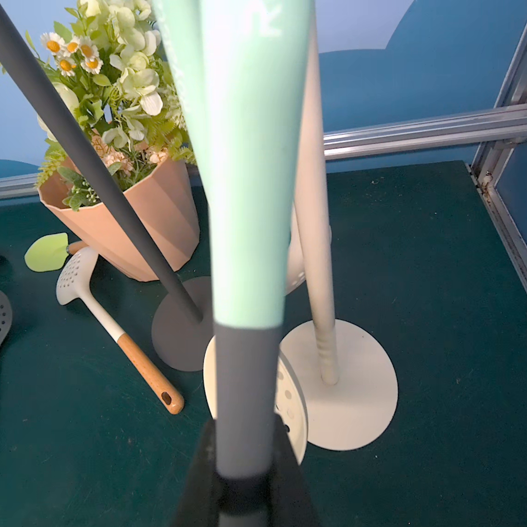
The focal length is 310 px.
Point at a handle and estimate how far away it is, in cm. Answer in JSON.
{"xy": [171, 399], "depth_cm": 38.0}
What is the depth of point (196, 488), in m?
0.067
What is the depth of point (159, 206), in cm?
41.0
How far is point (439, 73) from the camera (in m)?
0.421
